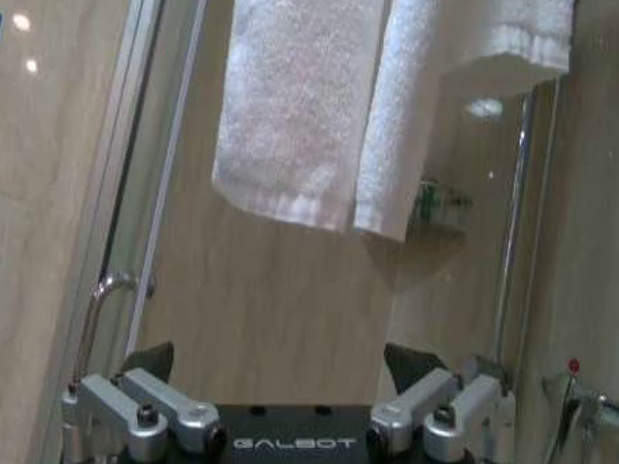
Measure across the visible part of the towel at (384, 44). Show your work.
Real span: about 24.7 cm
Endpoints: (233, 25), (567, 68)
Span in the image = sqrt((567 - 233)^2 + (68 - 25)^2) = 337 px
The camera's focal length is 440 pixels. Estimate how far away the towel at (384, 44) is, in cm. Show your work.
Distance = focal length * real span / span in the image = 440 * 24.7 / 337 = 32.2 cm
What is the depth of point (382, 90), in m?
0.289
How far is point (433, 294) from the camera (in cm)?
114.4
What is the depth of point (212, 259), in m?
1.070
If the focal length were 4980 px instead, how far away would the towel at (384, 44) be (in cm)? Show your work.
Distance = focal length * real span / span in the image = 4980 * 24.7 / 337 = 365.0 cm
